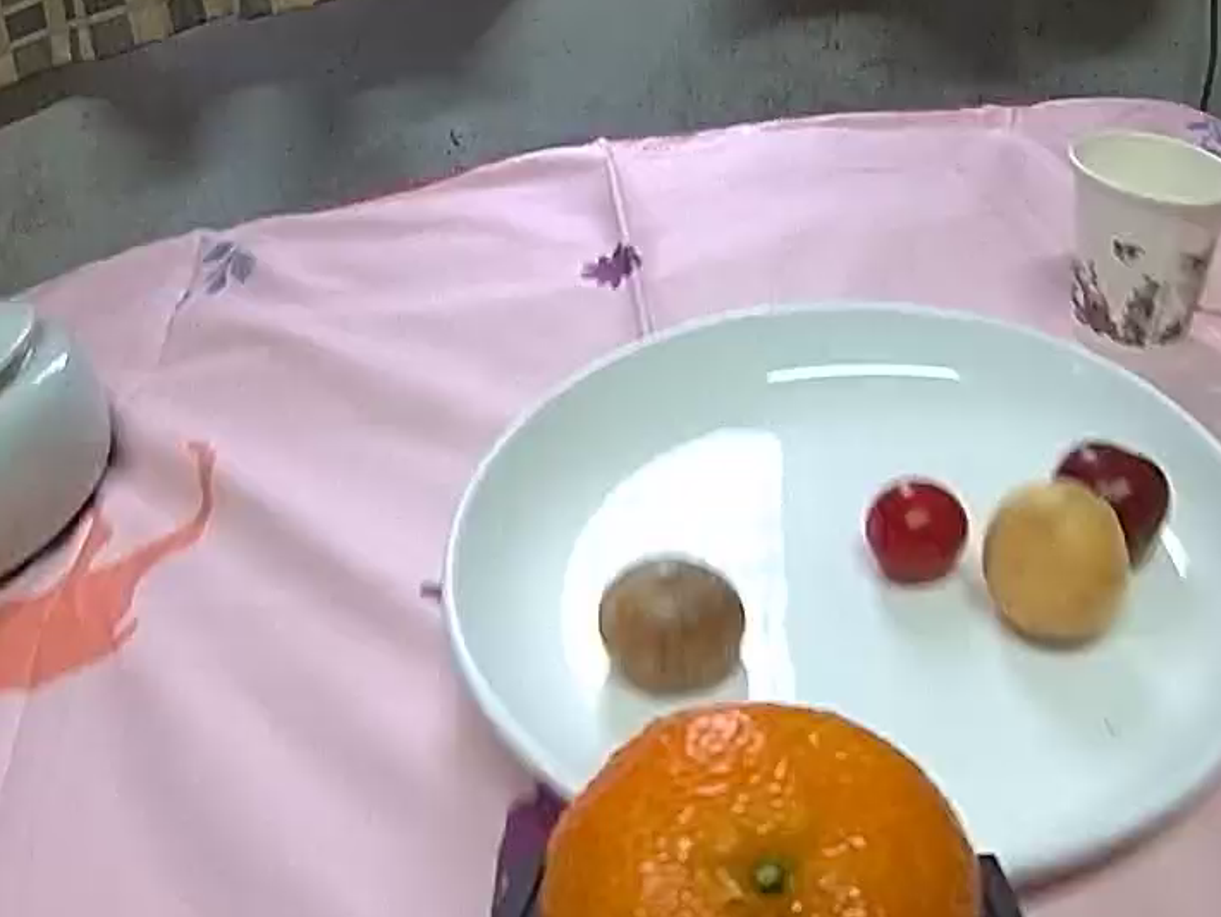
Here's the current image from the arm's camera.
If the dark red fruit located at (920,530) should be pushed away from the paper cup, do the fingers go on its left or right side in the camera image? Right
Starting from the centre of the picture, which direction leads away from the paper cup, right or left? Left
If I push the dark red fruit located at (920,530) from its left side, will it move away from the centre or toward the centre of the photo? Away from the centre
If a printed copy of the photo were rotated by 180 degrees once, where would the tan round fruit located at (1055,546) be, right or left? Left
